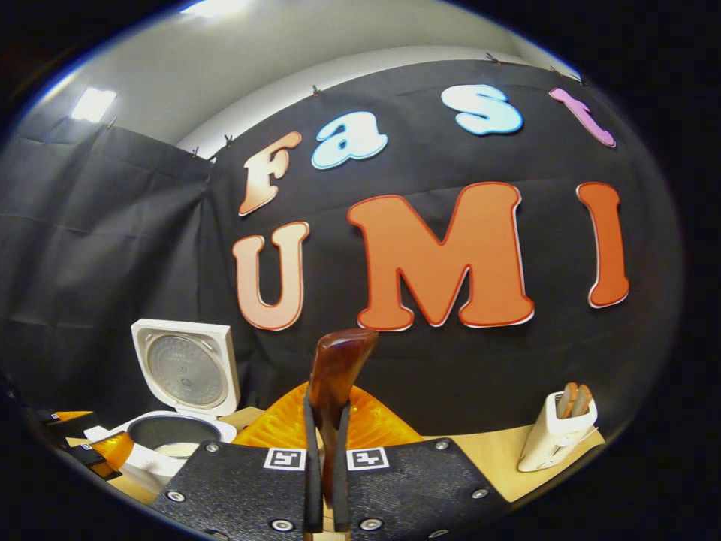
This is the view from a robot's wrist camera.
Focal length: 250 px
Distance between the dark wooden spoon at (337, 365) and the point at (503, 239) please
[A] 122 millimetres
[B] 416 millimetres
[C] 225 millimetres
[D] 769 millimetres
B
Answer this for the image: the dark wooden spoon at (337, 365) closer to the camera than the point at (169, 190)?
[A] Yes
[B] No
A
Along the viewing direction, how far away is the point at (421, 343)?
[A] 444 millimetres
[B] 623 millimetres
A
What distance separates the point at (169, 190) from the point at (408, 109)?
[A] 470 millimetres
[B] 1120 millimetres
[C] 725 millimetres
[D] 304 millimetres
B
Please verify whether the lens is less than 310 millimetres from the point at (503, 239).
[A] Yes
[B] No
B
